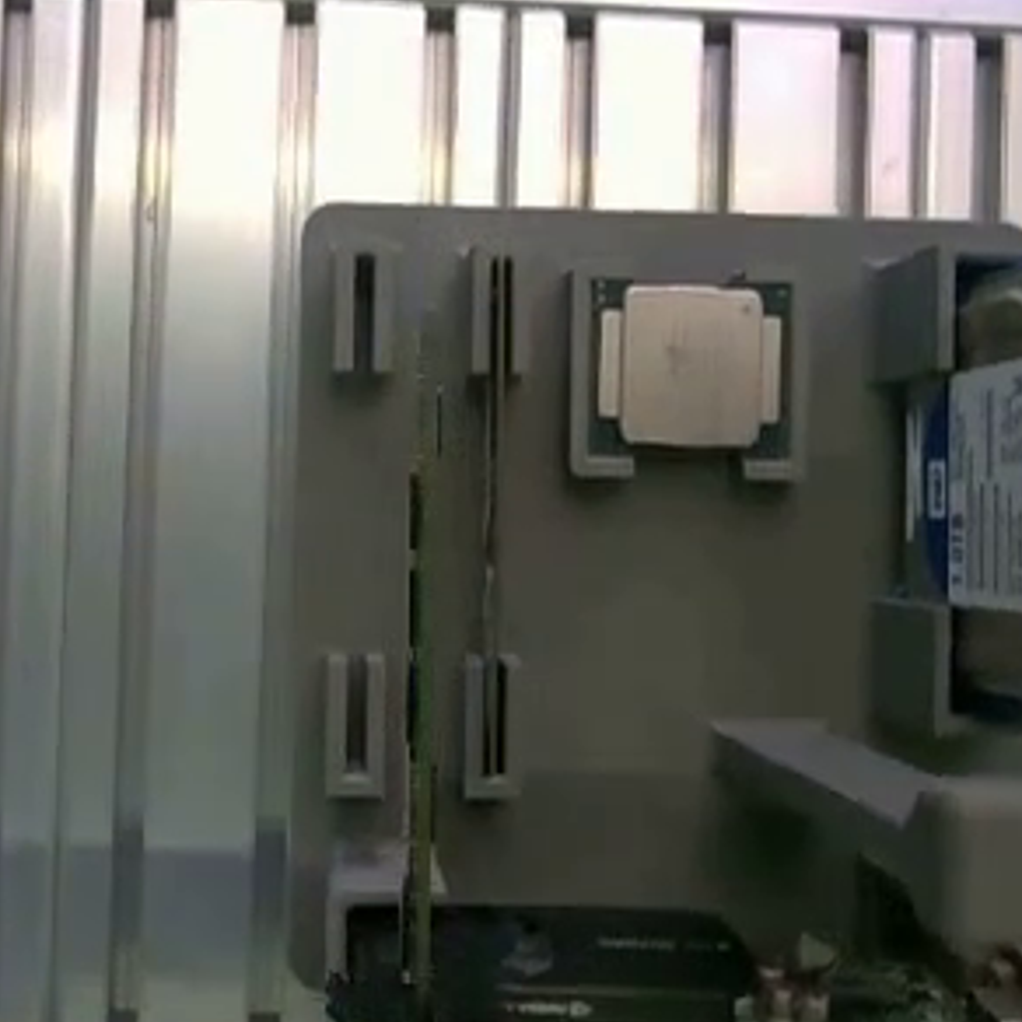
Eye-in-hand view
Prompt: To get the grey holder @ column 995, row 859 more centred, should the arm rotate the camera a bit right?
(A) no
(B) yes
Response: (B)

Prompt: The square silver processor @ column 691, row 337 should sit in the middle of the final image. Trimming is not allowed, only adding canvas: which side, right or left?
(A) right
(B) left
Response: (A)

